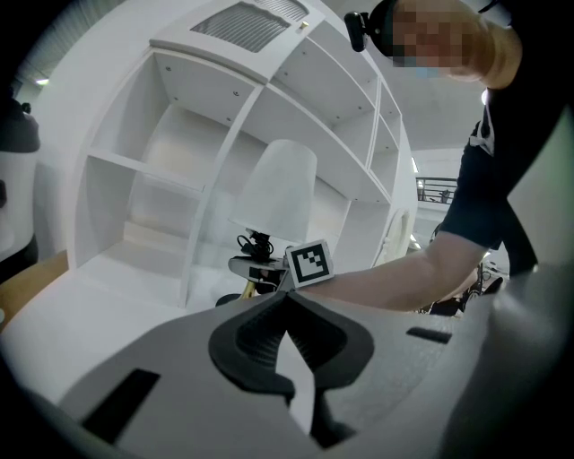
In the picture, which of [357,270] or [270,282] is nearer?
[270,282]

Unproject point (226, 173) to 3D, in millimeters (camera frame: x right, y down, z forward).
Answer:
(-218, -198, 440)

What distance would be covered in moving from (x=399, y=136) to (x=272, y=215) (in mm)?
909

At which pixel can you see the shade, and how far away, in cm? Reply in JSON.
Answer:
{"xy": [282, 192], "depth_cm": 21.3}

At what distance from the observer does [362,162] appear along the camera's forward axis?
16.60 inches

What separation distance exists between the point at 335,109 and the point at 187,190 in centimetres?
71.7

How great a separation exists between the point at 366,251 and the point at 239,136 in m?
0.76

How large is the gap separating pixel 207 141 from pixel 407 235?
230.2 cm

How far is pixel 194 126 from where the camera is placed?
0.33 meters

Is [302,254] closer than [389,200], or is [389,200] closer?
[302,254]

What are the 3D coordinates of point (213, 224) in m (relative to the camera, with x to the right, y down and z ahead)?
(-0.268, -0.015, 0.451)

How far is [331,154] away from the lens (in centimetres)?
40.1

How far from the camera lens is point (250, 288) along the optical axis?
0.27m

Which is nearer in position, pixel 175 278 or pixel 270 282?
pixel 270 282

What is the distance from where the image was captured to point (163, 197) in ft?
1.12

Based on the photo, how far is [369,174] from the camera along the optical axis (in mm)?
432

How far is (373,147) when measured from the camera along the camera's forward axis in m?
0.42

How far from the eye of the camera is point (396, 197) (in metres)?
1.19
